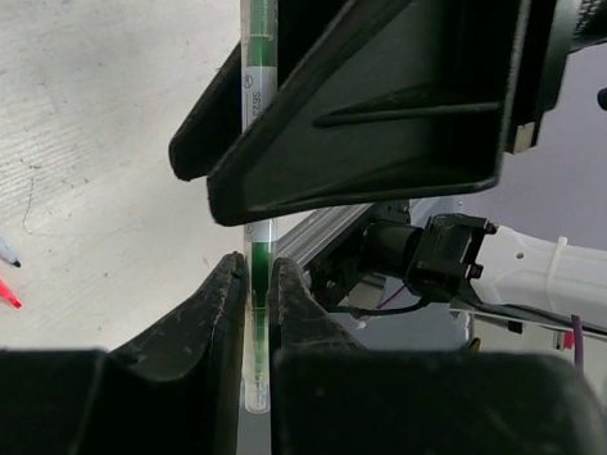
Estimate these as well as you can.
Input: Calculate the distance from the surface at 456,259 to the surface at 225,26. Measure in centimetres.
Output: ~29.7 cm
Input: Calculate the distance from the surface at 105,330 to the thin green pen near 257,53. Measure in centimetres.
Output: ~27.4 cm
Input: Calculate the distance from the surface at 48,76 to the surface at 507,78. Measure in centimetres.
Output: ~25.1 cm
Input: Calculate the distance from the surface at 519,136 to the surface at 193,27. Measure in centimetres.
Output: ~27.3 cm
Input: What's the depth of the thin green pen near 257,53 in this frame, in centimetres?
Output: Estimated at 12.5 cm.
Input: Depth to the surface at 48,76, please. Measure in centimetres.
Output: Depth: 27.6 cm.
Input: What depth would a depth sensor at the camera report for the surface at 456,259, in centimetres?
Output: Approximately 48.9 cm.
